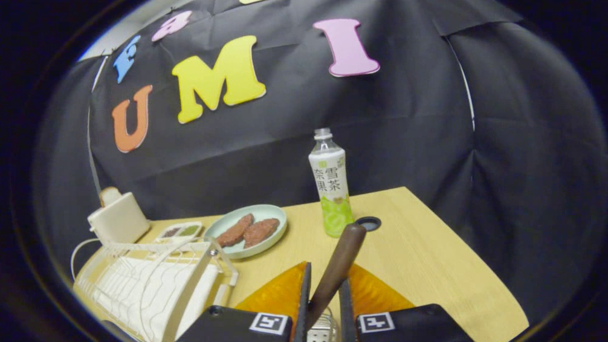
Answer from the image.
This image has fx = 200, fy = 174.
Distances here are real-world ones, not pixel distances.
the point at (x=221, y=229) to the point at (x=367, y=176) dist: 461 millimeters
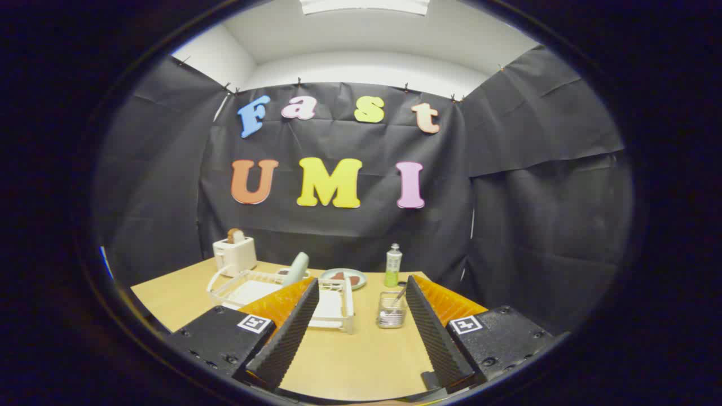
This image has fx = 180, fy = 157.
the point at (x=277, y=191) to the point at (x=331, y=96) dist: 709 millimeters
